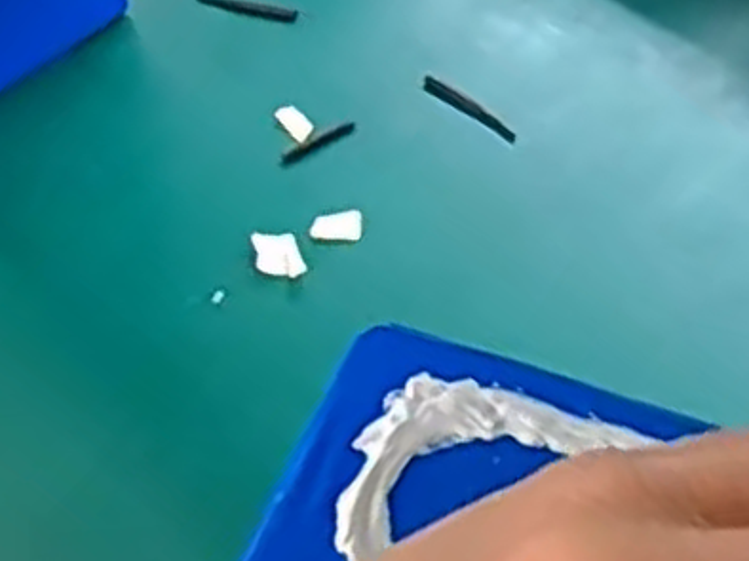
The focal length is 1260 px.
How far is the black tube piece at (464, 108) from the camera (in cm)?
54.7
